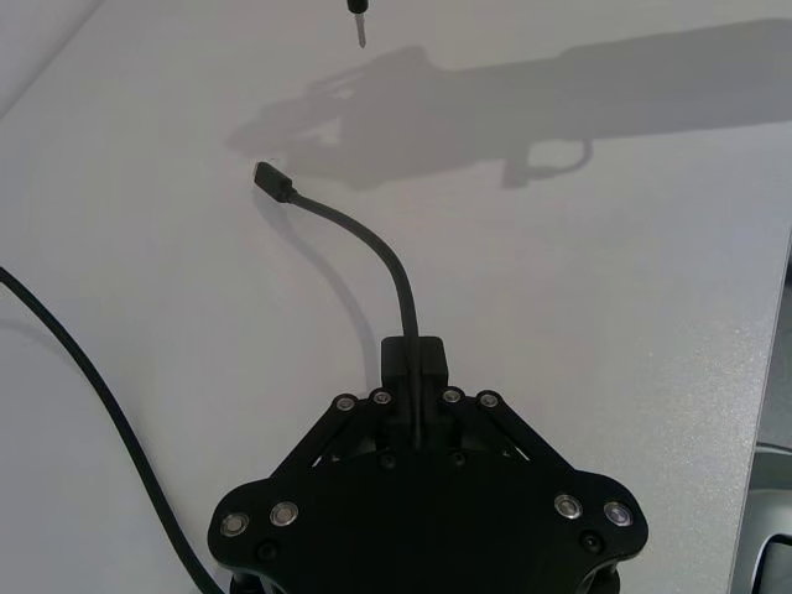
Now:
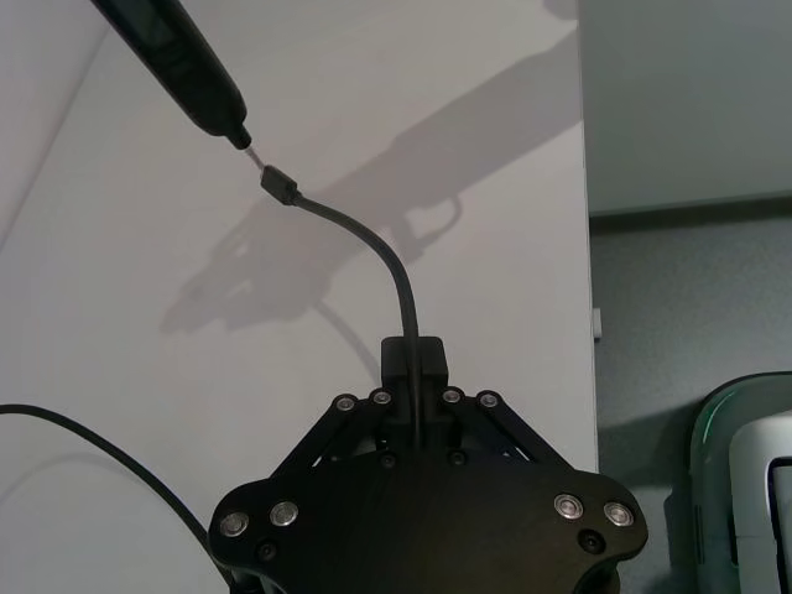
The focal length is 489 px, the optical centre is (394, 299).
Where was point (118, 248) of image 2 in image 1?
[209, 97]
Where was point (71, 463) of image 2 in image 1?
[109, 308]
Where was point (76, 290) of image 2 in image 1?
[153, 128]
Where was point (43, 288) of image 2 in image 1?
[118, 117]
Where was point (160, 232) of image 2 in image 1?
[260, 93]
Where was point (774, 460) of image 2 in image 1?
[774, 536]
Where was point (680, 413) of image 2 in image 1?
hidden
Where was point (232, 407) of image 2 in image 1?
[304, 303]
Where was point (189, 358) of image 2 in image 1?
[266, 235]
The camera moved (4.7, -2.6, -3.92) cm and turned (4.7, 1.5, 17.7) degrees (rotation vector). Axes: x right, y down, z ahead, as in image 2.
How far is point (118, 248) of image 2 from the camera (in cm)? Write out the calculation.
Match in image 1: (209, 97)
Lens distortion: small
Corrected for the turn = (209, 97) rotated by (-4.7, -1.5, -17.7) degrees = (153, 206)
Parallax in y = 206 − 248 = -42 px
Pixels from centre = 206 − 299 = -93 px
Depth = (focal length × move down − pixels from centre × move ahead) / parallax = (489 × (-2.6) − (-93) × (-3.92)) / (-42) = (-1271.4 − 364.56) / (-42) = -1635.96 / (-42) = 39.0 cm
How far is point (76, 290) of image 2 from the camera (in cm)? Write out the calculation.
Match in image 1: (153, 128)
Lens distortion: small
Corrected for the turn = (153, 128) rotated by (-4.7, -1.5, -17.7) degrees = (107, 251)
Parallax in y = 251 − 290 = -39 px
Pixels from centre = 251 − 299 = -48 px
Depth = (focal length × move down − pixels from centre × move ahead) / parallax = (489 × (-2.6) − (-48) × (-3.92)) / (-39) = (-1271.4 − 188.16) / (-39) = -1459.56 / (-39) = 37.4 cm
